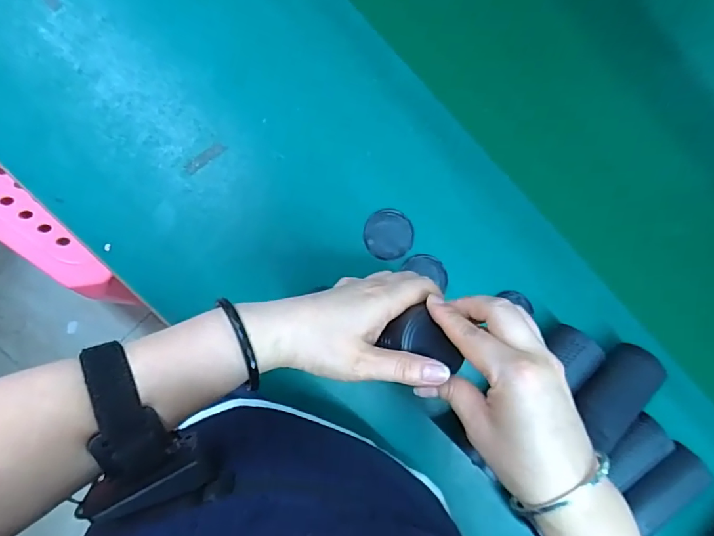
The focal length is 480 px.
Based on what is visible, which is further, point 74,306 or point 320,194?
point 74,306

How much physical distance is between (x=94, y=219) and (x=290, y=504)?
32.1 cm

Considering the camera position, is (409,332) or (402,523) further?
(409,332)

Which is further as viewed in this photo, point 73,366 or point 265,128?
point 265,128

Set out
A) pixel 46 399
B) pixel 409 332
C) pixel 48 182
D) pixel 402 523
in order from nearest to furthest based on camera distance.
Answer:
1. pixel 46 399
2. pixel 402 523
3. pixel 409 332
4. pixel 48 182

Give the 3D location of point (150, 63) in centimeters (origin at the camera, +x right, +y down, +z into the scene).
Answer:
(-19.7, -19.5, 46.2)

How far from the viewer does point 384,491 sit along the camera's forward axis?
324mm

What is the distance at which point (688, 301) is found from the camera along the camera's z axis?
1.156 metres

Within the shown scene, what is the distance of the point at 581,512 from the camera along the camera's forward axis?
25.7 centimetres

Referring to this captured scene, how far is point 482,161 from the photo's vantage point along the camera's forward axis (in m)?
0.501

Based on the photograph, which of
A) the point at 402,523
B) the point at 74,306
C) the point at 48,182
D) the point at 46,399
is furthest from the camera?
the point at 74,306

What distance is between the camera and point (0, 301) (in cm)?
112.8

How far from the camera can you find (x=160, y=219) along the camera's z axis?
0.459 metres

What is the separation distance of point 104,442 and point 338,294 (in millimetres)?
155

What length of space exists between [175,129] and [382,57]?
215mm

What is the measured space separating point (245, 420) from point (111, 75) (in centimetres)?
34.1

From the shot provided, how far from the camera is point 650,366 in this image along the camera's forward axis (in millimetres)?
483

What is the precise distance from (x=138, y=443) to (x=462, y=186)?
1.224ft

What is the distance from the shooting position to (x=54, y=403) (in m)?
0.237

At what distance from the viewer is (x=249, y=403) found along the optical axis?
412 millimetres

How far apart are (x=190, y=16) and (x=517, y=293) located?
1.406 feet

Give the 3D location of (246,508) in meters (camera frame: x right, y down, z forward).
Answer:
(-0.062, 0.135, 0.272)

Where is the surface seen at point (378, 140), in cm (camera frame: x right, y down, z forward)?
(2.2, -12.7, 48.4)
